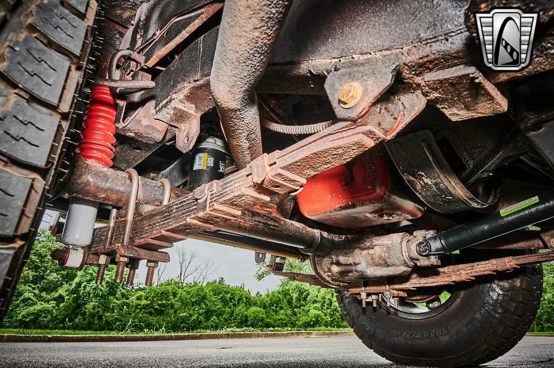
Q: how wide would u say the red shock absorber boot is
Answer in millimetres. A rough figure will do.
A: Approximately 84 millimeters.
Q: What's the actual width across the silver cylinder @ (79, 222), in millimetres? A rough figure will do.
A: 70 millimeters, roughly.
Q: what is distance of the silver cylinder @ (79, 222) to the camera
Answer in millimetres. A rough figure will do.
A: Roughly 953 millimeters from the viewpoint.
